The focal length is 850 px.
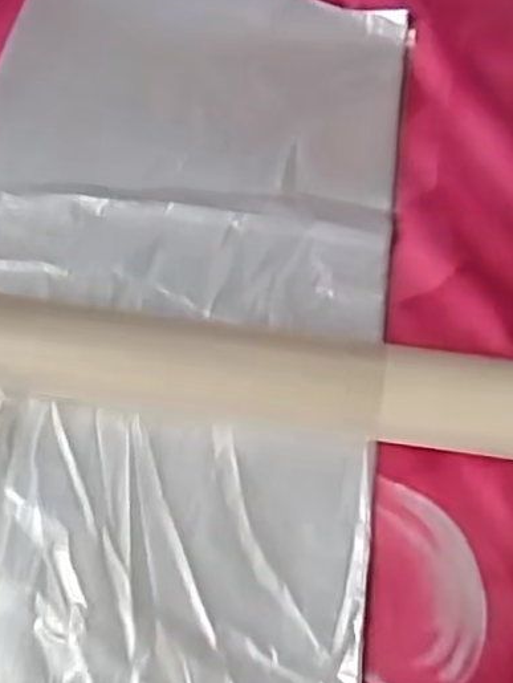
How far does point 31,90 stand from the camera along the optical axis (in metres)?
0.412

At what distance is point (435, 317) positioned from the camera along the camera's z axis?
38.3 cm

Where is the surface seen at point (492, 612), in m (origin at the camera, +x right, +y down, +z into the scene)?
(0.093, 0.107, 0.351)

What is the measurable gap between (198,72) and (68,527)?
22.5 centimetres

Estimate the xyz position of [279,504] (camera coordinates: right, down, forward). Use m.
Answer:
(0.009, 0.067, 0.356)

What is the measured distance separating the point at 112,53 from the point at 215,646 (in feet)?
0.925

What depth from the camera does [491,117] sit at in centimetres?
41.6

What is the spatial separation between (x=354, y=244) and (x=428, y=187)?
0.049 meters

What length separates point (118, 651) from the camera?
1.092ft

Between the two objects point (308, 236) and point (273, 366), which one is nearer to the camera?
point (273, 366)

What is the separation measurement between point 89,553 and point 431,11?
0.307m

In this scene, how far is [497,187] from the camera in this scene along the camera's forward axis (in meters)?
0.405

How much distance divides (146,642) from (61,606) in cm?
3.6

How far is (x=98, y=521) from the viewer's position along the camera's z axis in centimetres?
35.0

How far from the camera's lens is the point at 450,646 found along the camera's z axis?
0.338m

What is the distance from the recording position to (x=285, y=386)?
34.4 cm

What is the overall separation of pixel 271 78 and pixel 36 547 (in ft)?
0.803

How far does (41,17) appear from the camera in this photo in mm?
422

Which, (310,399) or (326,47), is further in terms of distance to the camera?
(326,47)

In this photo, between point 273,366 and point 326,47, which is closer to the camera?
point 273,366

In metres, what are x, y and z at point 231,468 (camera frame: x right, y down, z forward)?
(-0.011, 0.053, 0.358)
